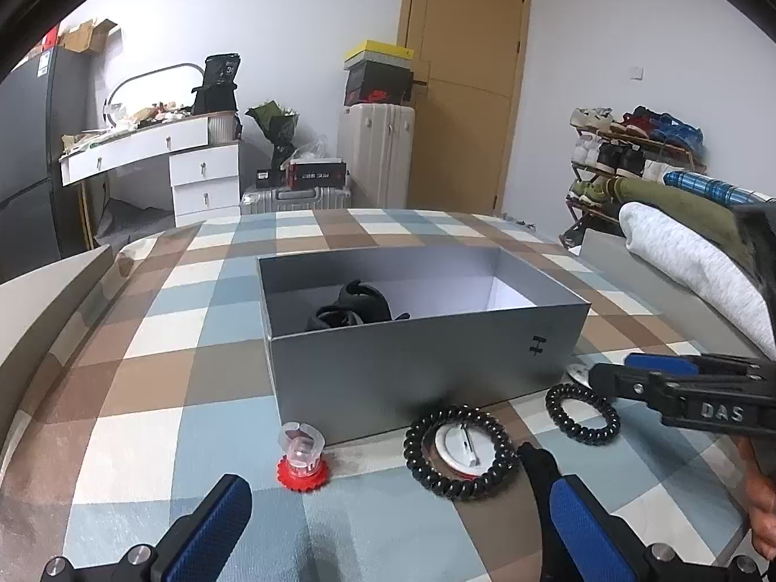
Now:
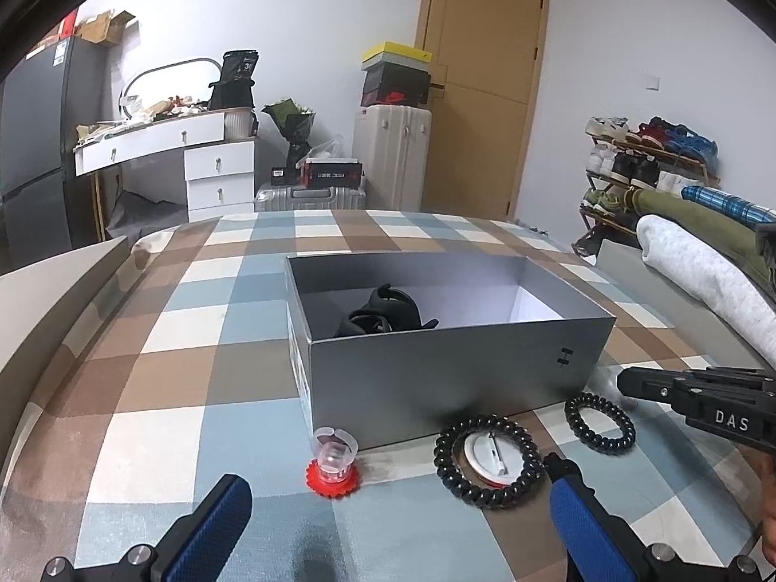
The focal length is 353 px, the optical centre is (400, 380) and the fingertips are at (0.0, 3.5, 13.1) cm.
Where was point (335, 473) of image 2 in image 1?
[303, 467]
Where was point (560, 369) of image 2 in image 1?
[534, 358]
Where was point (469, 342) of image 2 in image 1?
[438, 332]
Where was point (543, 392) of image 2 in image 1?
[519, 382]
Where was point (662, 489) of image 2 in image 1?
[646, 478]
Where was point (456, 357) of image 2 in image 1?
[428, 349]
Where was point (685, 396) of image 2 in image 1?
[662, 391]
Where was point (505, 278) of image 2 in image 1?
[480, 269]
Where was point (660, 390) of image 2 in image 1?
[633, 387]
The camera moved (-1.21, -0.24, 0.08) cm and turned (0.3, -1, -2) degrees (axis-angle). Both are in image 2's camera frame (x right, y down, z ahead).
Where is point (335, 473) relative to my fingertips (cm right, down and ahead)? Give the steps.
Match in image 1: (303, 467)
Lens distortion: small
Without the rotation = (303, 467) rotated by (-0.3, 1, 2) degrees = (306, 465)
Disparity in x = 306 - 335 = -29 px
Pixels from centre = 306 - 400 = -94 px
Depth = (focal length * move right - pixels from centre * move ahead) / disparity = (353 * (-1.21) - (-94) * 0.08) / (-29) = (-427.13 - (-7.52)) / (-29) = -419.61 / (-29) = 14.5 cm
Right of the camera ≈ -2.8 cm
Down from the camera ≈ 4.0 cm
Offset = (right, down, depth) - fingertips = (-2.8, 4.0, 14.5) - (0.0, 3.5, 13.1) = (-2.8, 0.5, 1.4) cm
Between the fingers? maybe
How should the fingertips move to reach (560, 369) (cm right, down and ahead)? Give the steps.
Match in image 1: (534, 358)
Lens distortion: too large to triangulate
Depth by eye ≈ 19.5 cm
Right of the camera ≈ 9.6 cm
Down from the camera ≈ -0.6 cm
Offset = (right, down, depth) - fingertips = (9.6, -0.6, 19.5) - (0.0, 3.5, 13.1) = (9.6, -4.1, 6.4) cm
Between the fingers? no
